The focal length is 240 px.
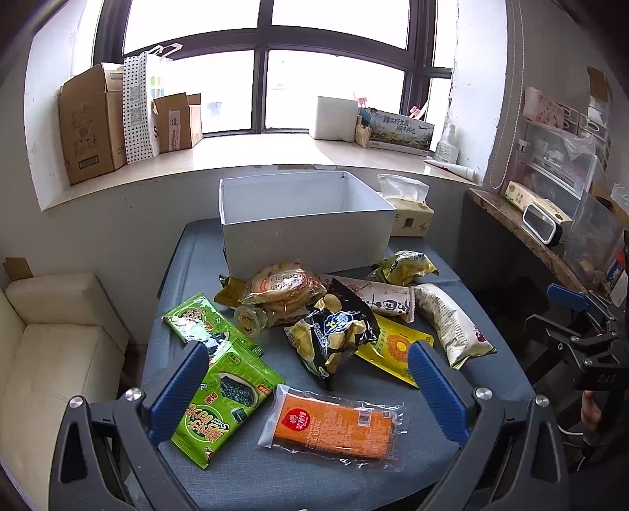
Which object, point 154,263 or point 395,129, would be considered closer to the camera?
point 154,263

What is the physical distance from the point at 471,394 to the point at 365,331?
0.202 metres

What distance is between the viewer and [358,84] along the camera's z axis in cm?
85.7

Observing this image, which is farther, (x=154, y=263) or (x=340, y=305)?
(x=154, y=263)

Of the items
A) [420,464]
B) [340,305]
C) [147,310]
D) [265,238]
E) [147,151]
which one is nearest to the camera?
[420,464]

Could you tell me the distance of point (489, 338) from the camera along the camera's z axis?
0.328 m

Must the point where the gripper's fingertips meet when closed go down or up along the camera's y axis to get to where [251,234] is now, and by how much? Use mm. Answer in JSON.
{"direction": "up", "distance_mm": 88}

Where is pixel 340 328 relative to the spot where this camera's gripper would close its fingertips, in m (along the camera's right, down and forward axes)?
(0.035, 0.031, 0.149)

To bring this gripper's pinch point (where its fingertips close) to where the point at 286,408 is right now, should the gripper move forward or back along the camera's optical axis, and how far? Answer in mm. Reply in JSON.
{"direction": "forward", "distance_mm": 101}

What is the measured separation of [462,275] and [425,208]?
0.615 m

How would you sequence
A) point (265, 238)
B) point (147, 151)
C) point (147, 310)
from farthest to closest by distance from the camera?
point (147, 310) > point (147, 151) > point (265, 238)

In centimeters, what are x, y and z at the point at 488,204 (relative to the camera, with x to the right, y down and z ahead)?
(53.8, -20.7, 56.6)

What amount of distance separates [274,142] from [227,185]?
0.394 m

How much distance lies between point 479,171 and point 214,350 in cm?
92.5

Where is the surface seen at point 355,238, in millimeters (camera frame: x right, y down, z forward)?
(76, -58, 397)

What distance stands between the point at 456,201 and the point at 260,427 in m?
0.808

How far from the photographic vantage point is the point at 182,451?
178mm

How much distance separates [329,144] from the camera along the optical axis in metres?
0.766

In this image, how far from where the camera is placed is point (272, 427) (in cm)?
21.6

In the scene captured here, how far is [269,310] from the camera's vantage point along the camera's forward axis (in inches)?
12.47

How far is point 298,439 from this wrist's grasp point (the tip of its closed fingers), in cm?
15.6

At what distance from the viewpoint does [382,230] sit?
40.8cm

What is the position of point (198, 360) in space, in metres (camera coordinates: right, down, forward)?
(-0.051, 0.040, 0.096)

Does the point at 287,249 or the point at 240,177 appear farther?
the point at 240,177

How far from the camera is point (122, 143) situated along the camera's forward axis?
0.537m

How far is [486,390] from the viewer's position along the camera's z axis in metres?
0.063

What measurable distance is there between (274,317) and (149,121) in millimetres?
762
